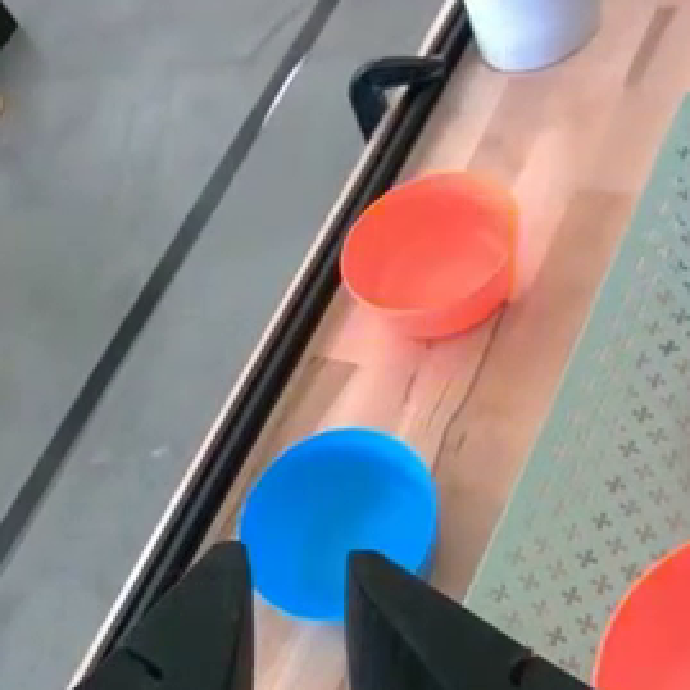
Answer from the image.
How wide is the top orange bowl seen at (429, 252), for grasping purposes? Report lengths in m. No need to be exact.
Answer: approx. 0.12m
I'd like to know the distance between the small blue bowl seen at (342, 496) and the top orange bowl seen at (429, 252). Report lengths in m. No need to be exact.
Answer: approx. 0.20m
